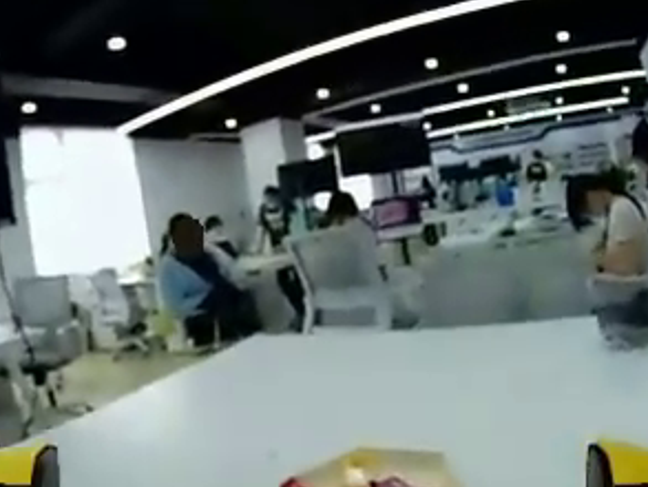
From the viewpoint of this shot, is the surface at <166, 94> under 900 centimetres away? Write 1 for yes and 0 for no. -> 1
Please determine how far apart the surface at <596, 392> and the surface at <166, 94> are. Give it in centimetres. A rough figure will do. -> Close to 449 centimetres.
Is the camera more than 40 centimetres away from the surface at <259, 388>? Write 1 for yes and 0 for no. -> 1
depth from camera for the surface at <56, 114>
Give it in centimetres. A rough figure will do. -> I'd estimate 395 centimetres.
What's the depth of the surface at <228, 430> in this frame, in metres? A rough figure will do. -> The surface at <228, 430> sits about 0.64 metres away.
